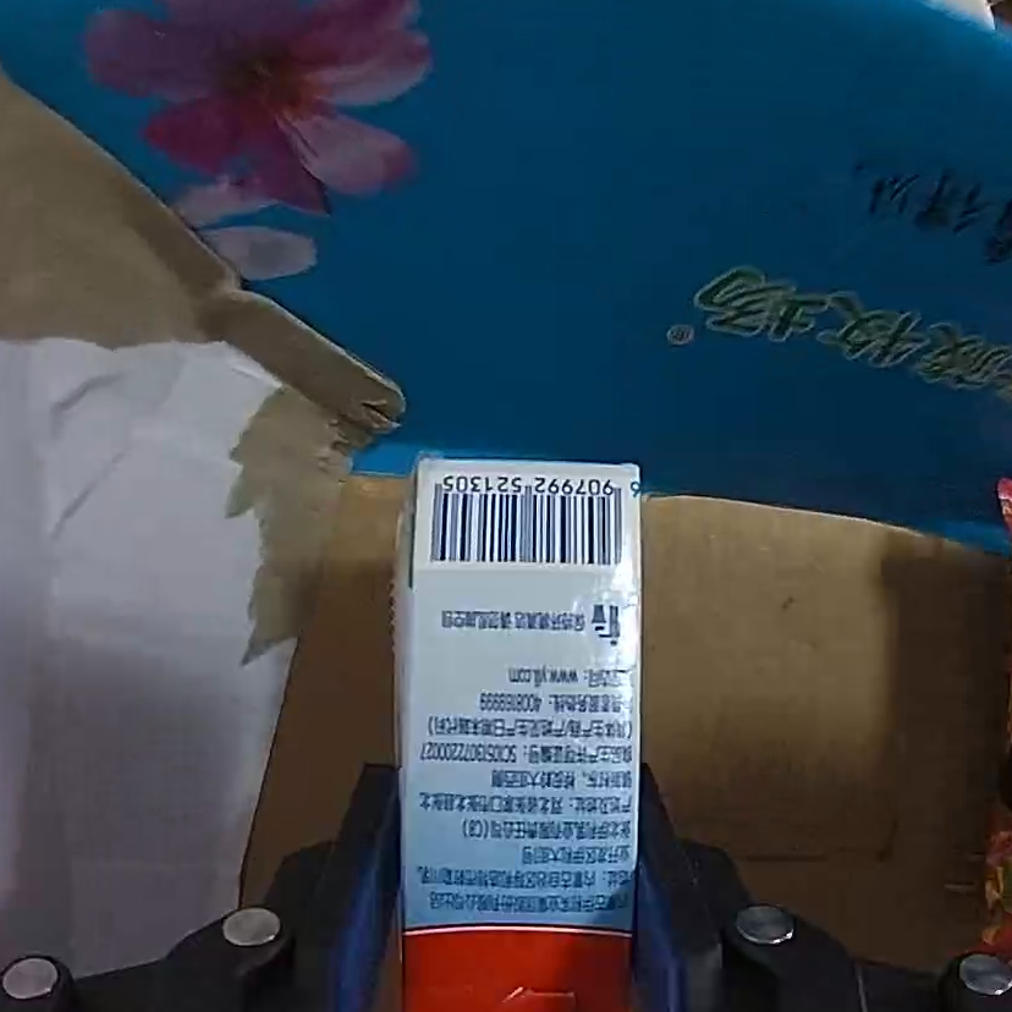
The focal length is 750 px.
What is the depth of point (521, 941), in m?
0.09
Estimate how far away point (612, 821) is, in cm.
9.3
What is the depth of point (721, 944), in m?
0.07
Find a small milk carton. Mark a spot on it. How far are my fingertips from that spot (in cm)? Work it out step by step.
Where the fingertips would meet: at (498, 776), depth ≈ 13.1 cm
Small milk carton: at (521, 720), depth ≈ 9.3 cm
Forward = object depth − fingertip depth = 9.3 − 13.1 = -3.8 cm
Right of the fingertips ≈ 0.3 cm
Down from the fingertips ≈ -1.7 cm
Distance = √(forward² + right² + down²) = √((-3.8)² + 0.3² + (-1.7)²) = 4.2 cm
